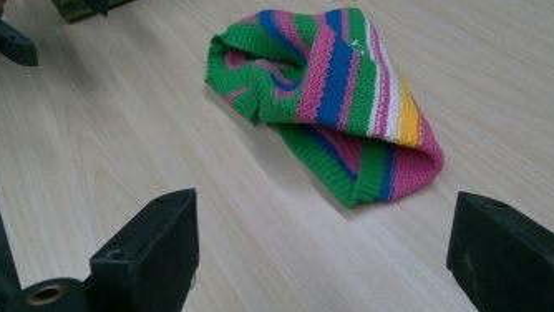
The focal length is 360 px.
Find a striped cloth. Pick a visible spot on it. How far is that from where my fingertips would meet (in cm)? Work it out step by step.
Where the fingertips would meet: pixel (316, 205), depth ≈ 11.2 cm
Striped cloth: pixel (349, 143), depth ≈ 25.4 cm
Ahead = object depth − fingertip depth = 25.4 − 11.2 = 14.2 cm
Right of the fingertips ≈ 3.4 cm
Down from the fingertips ≈ -3.5 cm
Distance = √(ahead² + right² + down²) = √(14.2² + 3.4² + (-3.5)²) = 15.0 cm
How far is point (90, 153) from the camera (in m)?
0.277
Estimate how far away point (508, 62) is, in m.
0.301
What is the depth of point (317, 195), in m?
0.243
